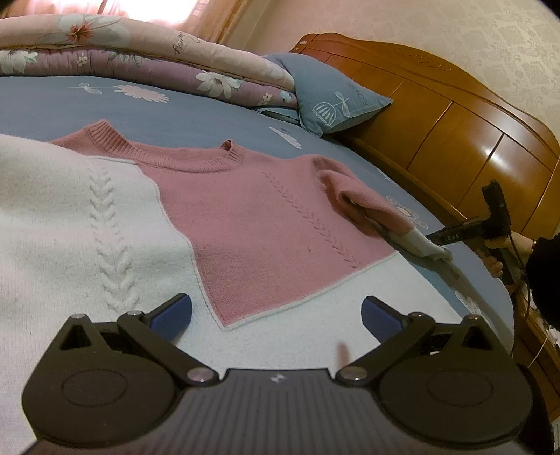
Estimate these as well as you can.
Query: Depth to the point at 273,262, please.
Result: roughly 0.211 metres
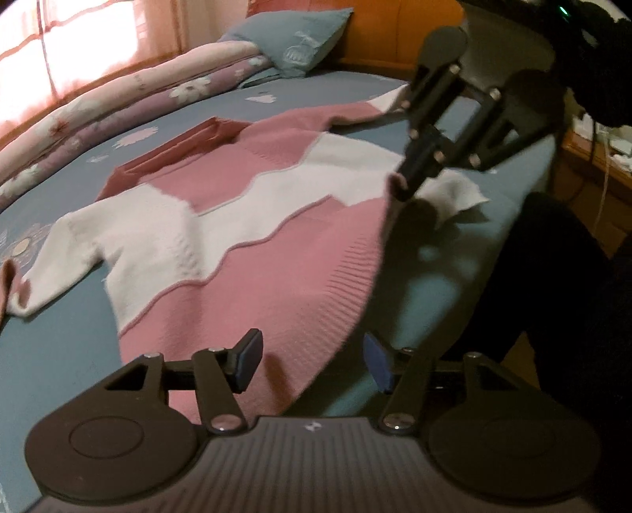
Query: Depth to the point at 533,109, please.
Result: roughly 0.122 metres
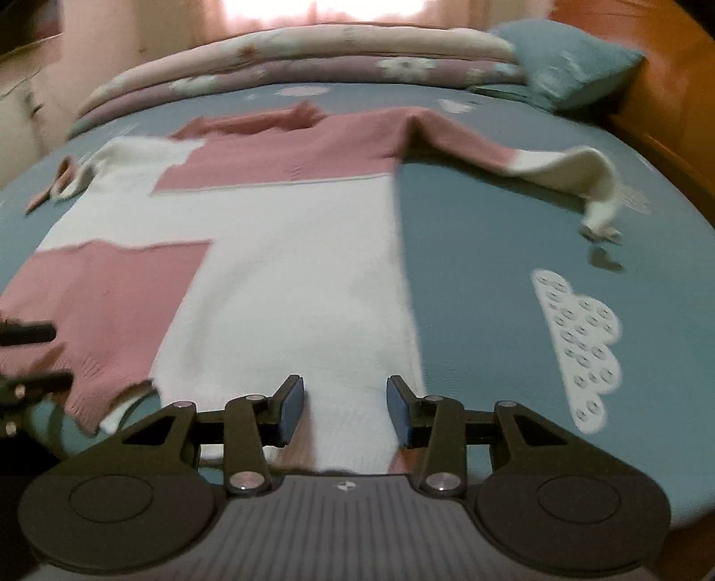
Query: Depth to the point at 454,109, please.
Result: roughly 0.592 metres
